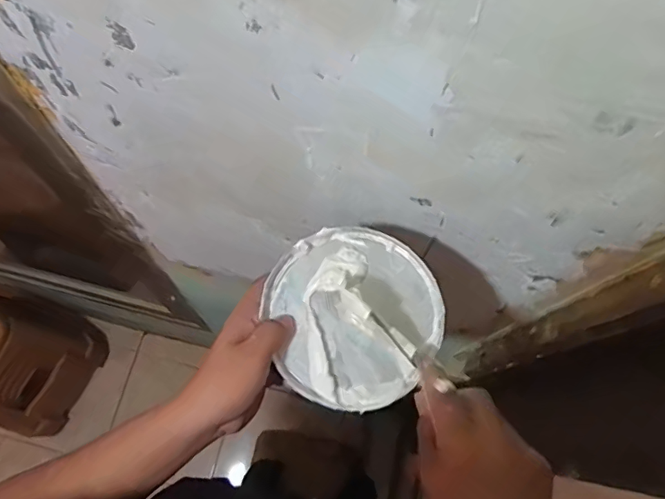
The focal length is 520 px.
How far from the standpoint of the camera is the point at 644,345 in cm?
63.8

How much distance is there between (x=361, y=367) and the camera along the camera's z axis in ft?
1.454

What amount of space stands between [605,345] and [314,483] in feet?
3.236

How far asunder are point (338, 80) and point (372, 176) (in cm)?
12.8

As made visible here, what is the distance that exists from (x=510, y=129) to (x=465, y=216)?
0.458 feet

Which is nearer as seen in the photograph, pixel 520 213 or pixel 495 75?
pixel 495 75

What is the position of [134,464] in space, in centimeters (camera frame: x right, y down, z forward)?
(-15.6, 17.0, 39.8)

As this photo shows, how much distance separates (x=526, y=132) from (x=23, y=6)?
0.354m

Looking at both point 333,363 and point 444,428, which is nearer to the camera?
point 444,428

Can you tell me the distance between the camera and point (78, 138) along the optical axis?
0.514m

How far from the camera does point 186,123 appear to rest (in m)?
0.432

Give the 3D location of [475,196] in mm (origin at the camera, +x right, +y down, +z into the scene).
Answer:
(120, -44, 450)

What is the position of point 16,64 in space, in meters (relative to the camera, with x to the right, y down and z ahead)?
(-0.261, -0.153, 0.407)

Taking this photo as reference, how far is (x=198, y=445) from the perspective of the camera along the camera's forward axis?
0.419 m

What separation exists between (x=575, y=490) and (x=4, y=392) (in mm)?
1437

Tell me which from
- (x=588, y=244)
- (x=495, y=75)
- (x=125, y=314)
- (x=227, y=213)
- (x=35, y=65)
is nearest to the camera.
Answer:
(x=495, y=75)

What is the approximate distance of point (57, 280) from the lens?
1.545 meters

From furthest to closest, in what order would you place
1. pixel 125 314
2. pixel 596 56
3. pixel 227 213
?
pixel 125 314 → pixel 227 213 → pixel 596 56

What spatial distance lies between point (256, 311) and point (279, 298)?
1.06 inches

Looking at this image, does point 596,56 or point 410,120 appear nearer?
point 596,56

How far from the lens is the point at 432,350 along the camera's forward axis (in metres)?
0.442

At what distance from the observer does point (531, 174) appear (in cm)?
39.5

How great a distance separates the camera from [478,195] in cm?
44.7
